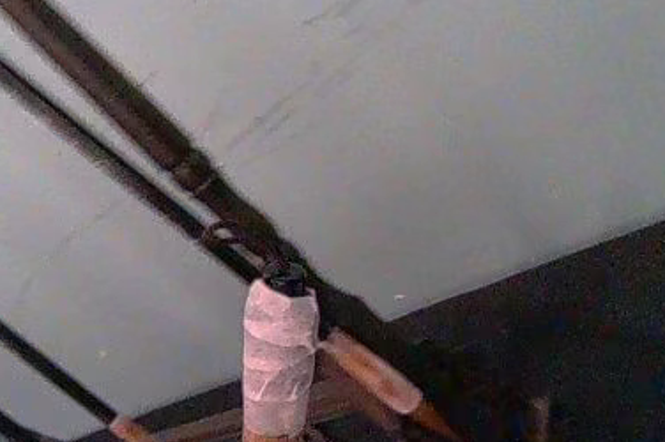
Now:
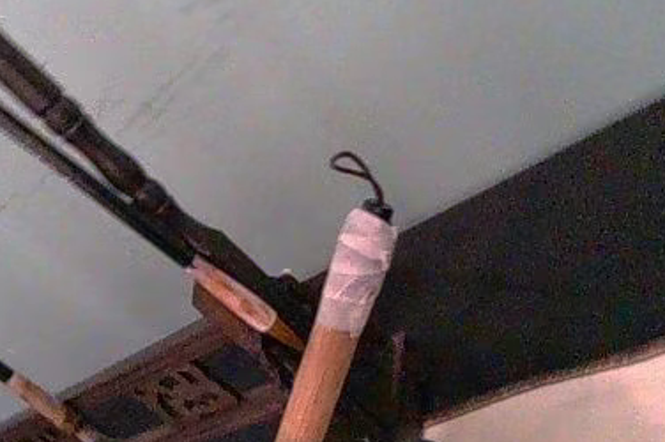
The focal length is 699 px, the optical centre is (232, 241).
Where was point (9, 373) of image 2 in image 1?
[111, 415]
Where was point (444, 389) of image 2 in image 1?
out of view
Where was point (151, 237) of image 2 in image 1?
hidden
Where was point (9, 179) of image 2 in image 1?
[109, 188]
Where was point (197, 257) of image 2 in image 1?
[335, 330]
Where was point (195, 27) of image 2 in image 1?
[319, 40]
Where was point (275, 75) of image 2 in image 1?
[405, 94]
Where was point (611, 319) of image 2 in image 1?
out of view
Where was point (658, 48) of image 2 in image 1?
out of view
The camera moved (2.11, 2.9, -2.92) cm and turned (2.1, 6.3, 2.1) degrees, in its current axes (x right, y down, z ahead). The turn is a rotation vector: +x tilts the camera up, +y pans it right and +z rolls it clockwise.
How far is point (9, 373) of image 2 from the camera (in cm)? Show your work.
In image 1: (111, 415)
Lens distortion: small
Without the rotation = (111, 415) rotated by (-2.1, -6.3, -2.1) degrees = (36, 453)
Disparity in y = 453 - 373 = 80 px
Pixels from centre = 453 - 241 = 212 px
Depth = (focal length · move down - pixels from centre · move ahead) / disparity = (699 · 2.9 - 212 · (-2.92)) / 80 = (2027.1 - (-619.04)) / 80 = 2646.14 / 80 = 33.1 cm
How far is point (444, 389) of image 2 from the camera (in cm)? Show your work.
In image 1: out of view, so can't triangulate
Depth ≈ 31.2 cm
